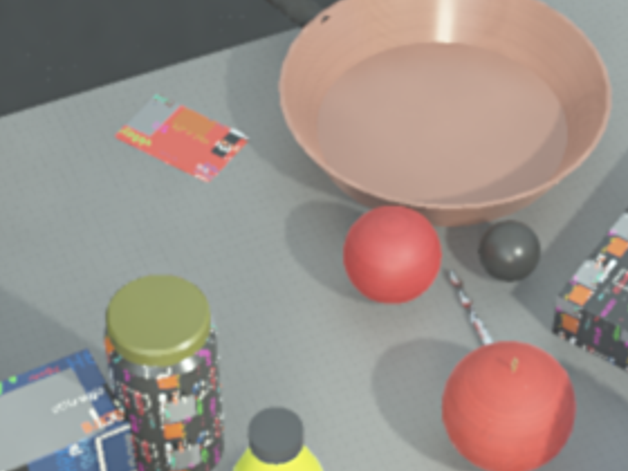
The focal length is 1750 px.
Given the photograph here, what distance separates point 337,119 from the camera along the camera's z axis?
4.294 ft

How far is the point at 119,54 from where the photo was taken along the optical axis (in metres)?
2.633

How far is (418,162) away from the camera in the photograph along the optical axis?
1.279m

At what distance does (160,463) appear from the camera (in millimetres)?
1071

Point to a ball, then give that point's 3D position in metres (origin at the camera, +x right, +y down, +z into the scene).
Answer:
(510,250), at (0.132, 0.010, 1.177)

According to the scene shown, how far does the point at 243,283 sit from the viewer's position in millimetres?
1208

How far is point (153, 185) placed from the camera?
127.1 cm
